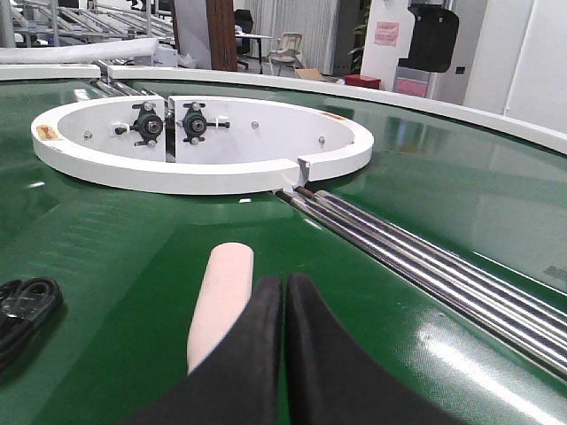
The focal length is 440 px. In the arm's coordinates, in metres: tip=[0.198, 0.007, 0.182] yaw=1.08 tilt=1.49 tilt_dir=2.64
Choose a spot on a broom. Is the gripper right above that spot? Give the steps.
Broom: pixel (221, 292)
Going straight down, the gripper lands: below the image
Offset right in the image ≈ -0.033 m
Offset up in the image ≈ 0.165 m
Image right, in the arm's axes = (cos(yaw), sin(yaw)) = (cos(1.08), sin(1.08)) = (0.471, 0.882)
Image up, in the arm's axes = (-sin(yaw), cos(yaw)) = (-0.882, 0.471)
Move = offset right × image right + offset up × image up = -0.033 × (0.471, 0.882) + 0.165 × (-0.882, 0.471) = (-0.161, 0.049) m
Goal = tip + move = (0.198, 0.007) + (-0.161, 0.049) = (0.037, 0.056) m
Length of the move = √((-0.161)² + 0.049²) = 0.168 m
Lined up (within 0.02 m)? 0.168 ≥ 0.02, so no
